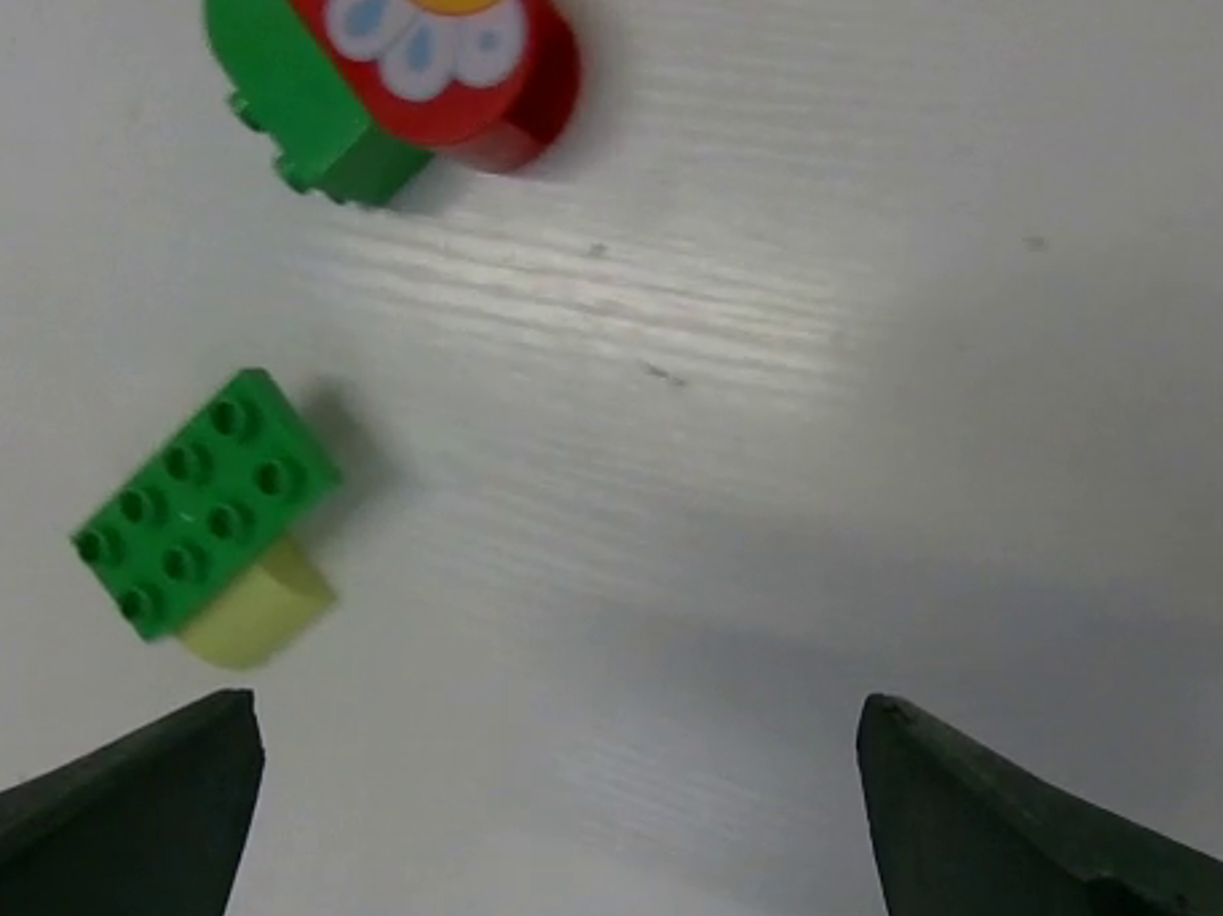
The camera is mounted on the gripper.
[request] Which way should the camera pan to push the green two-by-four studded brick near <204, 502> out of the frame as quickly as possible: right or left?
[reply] Right.
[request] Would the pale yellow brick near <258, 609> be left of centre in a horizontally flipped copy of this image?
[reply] No.
